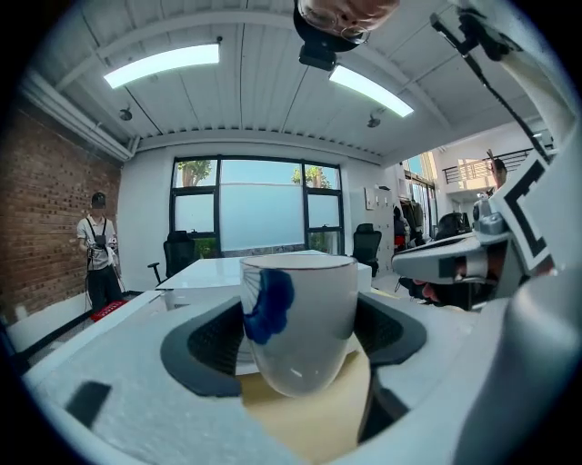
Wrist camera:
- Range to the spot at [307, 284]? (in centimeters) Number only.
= 6.8
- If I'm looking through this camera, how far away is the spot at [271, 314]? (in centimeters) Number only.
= 7.0
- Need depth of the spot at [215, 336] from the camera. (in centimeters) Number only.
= 6.4
